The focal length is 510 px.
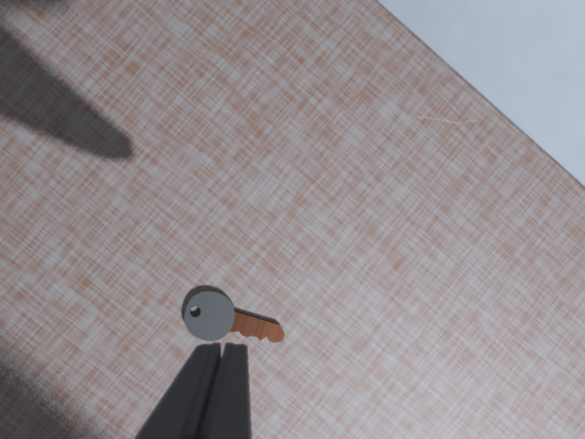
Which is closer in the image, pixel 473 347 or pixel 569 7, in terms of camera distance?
pixel 473 347

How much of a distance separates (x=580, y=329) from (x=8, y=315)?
22.0cm

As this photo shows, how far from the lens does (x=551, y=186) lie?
7.99 inches

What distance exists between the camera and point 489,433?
202 millimetres

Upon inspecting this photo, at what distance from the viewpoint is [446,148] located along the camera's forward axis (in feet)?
0.654

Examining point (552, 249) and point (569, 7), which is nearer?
point (552, 249)

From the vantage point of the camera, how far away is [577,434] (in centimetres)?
20.5

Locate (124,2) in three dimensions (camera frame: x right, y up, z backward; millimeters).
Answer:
(-62, 80, -189)

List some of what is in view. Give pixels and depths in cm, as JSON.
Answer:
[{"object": "key", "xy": [226, 319], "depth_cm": 19.1}]

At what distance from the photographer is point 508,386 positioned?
0.203m

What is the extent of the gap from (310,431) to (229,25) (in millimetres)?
157

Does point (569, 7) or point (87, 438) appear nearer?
point (87, 438)

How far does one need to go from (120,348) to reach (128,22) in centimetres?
12.1

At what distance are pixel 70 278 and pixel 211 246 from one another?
5.3 centimetres

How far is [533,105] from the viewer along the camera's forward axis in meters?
0.647

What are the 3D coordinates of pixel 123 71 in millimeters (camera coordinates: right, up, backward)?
(-62, 55, -190)

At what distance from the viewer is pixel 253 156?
0.636 feet

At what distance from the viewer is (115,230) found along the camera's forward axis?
0.624 feet
